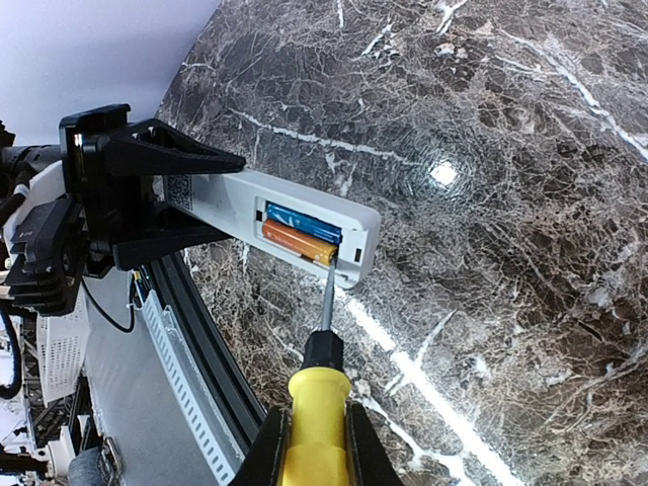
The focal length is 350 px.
dist the yellow-handled screwdriver located at (x=319, y=415) to the surface at (x=559, y=98)? Roughly is fine. Reply in plain English. I get 22 centimetres.
dist the surface at (x=492, y=217) to the orange battery located at (x=296, y=244)? Roughly is fine. Reply in plain English. I get 12 centimetres.
dist the surface at (x=287, y=251) to the surface at (x=610, y=137)? Roughly is fine. Reply in plain English. I get 20 centimetres.
dist the surface at (x=61, y=271) to the surface at (x=182, y=450)? Roughly is fine. Reply in plain English. I get 36 centimetres.
Depth estimate for the yellow-handled screwdriver located at (x=319, y=415), please. Roughly is fine. Reply in plain English. Looks like 8 centimetres.
Checking: how far is the orange battery located at (x=296, y=244) from my camera right now? Roughly is fine. Reply in plain English. It's roughly 17 centimetres from the lens.
